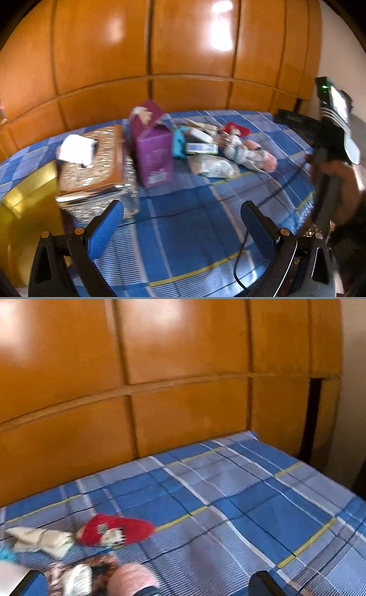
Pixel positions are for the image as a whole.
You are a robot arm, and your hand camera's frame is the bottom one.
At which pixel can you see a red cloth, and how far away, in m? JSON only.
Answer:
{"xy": [112, 529], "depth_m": 0.307}

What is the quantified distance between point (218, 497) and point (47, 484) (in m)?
0.356

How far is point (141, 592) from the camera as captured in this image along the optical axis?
20.6 cm

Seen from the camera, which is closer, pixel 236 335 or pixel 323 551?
pixel 323 551

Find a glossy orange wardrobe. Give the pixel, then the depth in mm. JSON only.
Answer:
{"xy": [73, 341], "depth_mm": 409}

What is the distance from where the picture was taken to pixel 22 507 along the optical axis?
0.389 metres

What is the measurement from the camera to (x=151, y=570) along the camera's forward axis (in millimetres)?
276

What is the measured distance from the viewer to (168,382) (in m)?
0.554

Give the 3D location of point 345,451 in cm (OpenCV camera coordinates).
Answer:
(85.0, -3.1, 107.4)

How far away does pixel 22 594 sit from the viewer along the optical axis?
0.216 ft

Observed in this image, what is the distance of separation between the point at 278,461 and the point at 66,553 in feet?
1.542

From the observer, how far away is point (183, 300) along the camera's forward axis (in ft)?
1.633

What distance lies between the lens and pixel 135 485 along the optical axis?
453 mm

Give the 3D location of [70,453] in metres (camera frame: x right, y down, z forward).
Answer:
(-0.235, 0.006, 0.477)

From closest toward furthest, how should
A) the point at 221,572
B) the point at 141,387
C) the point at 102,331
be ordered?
the point at 221,572 < the point at 102,331 < the point at 141,387

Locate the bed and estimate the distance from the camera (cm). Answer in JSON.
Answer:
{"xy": [231, 508], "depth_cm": 38.7}

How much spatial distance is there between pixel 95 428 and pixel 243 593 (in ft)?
1.368

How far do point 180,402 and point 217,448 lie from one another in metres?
0.142

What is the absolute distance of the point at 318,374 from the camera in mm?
895

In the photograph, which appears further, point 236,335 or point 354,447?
point 354,447
